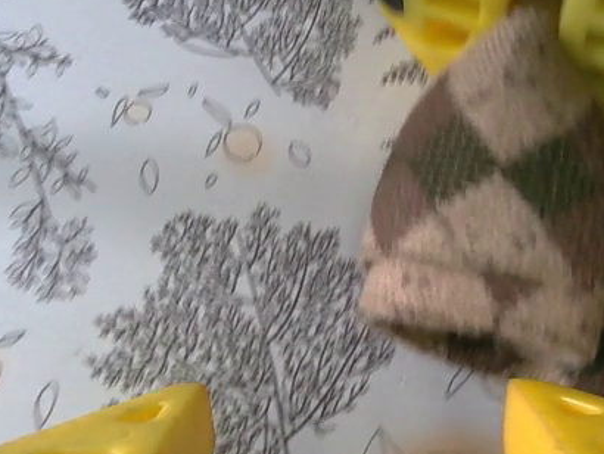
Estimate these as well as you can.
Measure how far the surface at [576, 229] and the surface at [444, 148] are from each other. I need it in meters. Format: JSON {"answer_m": 0.025}
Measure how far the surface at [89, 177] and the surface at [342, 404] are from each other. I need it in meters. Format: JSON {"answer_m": 0.076}
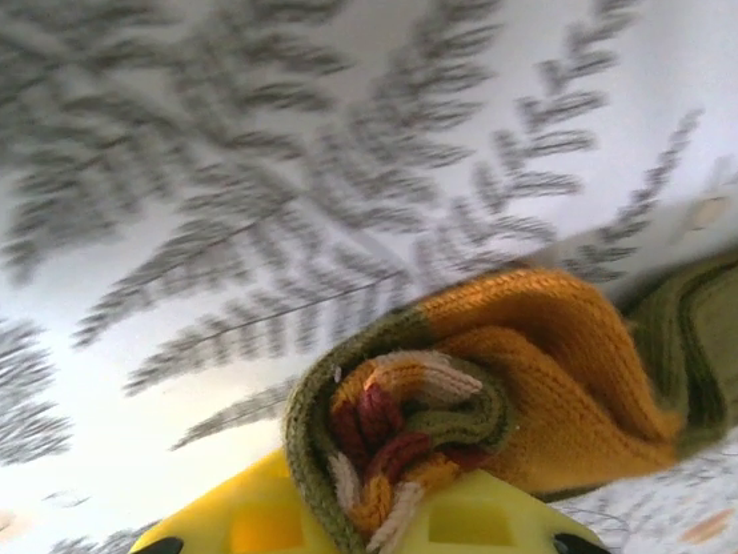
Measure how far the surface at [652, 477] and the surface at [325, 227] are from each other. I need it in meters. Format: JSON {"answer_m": 0.206}
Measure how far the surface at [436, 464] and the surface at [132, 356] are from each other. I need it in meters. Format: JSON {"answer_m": 0.048}
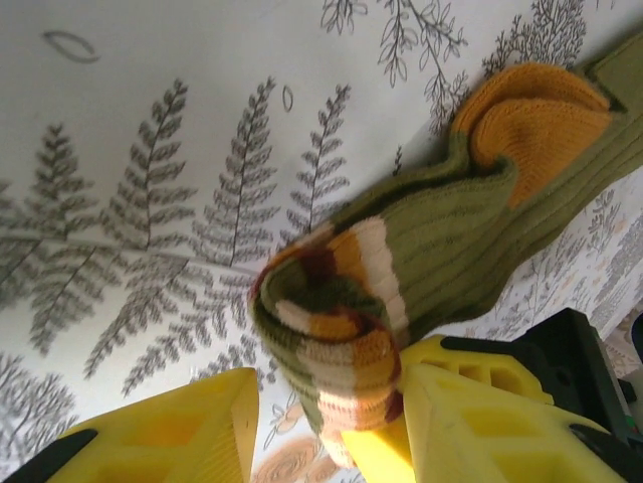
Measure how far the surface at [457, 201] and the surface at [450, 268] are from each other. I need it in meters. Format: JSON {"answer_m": 0.031}
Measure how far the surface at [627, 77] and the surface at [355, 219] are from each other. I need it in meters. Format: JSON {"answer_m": 0.136}
